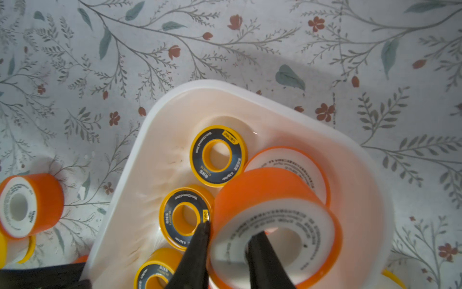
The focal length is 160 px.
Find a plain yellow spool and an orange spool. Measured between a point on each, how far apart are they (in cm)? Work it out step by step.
Plain yellow spool: pixel (156, 272), depth ≈ 16.1 cm
Orange spool: pixel (249, 210), depth ≈ 7.1 cm
Gap in the image plane ≈ 12.4 cm
Depth gap = 16.1 - 7.1 = 9.0 cm
Straight-line distance = √(gap in the image plane² + depth gap²) = √(12.4² + 9.0²) = 15.3 cm
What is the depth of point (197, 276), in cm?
6.3
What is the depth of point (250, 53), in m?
0.170
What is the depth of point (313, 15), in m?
0.159
